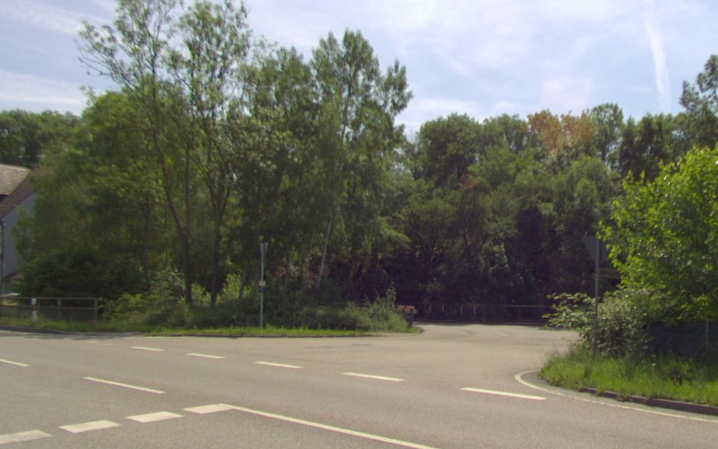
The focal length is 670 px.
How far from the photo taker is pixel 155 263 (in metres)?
48.4

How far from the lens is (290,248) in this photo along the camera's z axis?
3376cm

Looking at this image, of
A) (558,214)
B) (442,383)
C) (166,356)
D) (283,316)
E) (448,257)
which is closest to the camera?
(442,383)

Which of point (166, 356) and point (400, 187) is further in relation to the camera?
point (400, 187)

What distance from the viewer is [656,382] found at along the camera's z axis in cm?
975

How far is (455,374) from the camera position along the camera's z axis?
13.3 metres

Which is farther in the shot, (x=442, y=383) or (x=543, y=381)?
(x=543, y=381)

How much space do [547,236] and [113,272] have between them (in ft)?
89.6

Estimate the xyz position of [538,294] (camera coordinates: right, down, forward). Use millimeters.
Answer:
(11442, 4332, 41712)

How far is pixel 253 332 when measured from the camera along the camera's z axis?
25.0 m

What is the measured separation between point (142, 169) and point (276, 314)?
15578mm

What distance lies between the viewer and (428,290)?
44182 millimetres

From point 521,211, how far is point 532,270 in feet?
17.8

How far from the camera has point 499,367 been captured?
53.6 ft

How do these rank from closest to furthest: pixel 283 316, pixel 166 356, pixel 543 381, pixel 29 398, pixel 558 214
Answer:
pixel 29 398 < pixel 543 381 < pixel 166 356 < pixel 283 316 < pixel 558 214

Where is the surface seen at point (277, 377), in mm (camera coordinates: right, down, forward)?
(-1418, 2651, 12038)

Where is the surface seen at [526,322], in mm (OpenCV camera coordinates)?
(10868, 6147, 42437)

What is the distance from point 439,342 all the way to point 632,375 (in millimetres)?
15484

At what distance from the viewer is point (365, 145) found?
3531 cm

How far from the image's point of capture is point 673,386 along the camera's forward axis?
9010 millimetres

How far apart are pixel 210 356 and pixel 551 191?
105ft

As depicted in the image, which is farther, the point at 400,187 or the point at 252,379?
the point at 400,187

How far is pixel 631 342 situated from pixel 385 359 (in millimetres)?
6129
